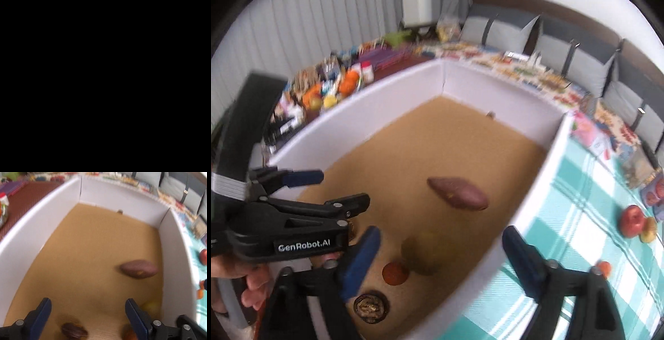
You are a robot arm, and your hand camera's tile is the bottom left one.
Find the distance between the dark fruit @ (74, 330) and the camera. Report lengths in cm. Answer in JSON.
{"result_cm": 13.9}

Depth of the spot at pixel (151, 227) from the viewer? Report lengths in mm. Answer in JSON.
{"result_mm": 355}

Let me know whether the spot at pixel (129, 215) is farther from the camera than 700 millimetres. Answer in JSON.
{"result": false}

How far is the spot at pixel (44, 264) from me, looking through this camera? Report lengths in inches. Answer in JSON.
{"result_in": 8.2}

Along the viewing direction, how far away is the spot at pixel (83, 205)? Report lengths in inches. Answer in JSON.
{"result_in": 13.7}

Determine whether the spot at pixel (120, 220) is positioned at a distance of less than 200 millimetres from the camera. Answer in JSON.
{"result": false}

